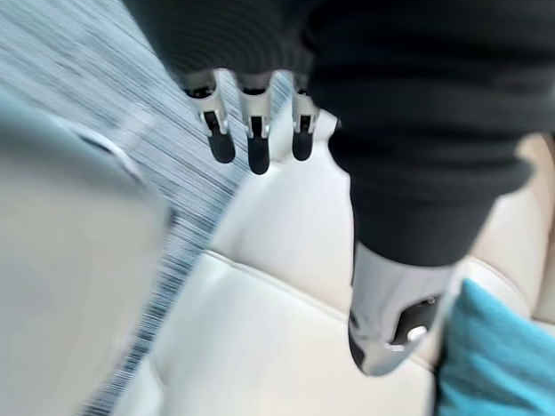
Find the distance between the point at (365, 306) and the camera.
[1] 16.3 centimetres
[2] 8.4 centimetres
2
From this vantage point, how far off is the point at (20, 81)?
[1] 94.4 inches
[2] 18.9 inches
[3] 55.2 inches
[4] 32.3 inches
2
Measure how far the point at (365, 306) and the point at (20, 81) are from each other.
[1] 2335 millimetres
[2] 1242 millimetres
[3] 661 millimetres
3
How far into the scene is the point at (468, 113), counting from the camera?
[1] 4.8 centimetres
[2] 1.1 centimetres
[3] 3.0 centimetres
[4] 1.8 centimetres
1
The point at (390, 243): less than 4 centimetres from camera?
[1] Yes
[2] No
2
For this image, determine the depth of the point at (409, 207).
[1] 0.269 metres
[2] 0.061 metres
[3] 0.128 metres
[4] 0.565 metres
2
